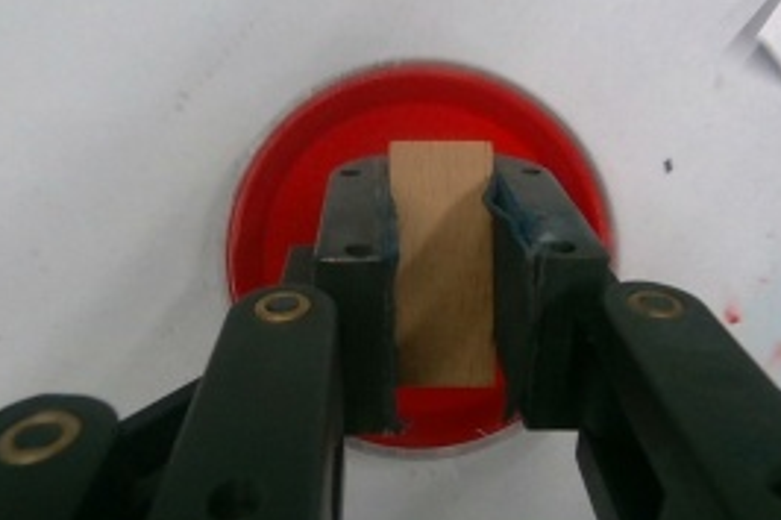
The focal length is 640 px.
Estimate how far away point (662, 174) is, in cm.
14.1
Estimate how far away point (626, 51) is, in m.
0.14
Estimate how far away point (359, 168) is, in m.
0.10
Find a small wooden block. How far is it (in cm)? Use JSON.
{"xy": [438, 171], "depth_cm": 9.9}
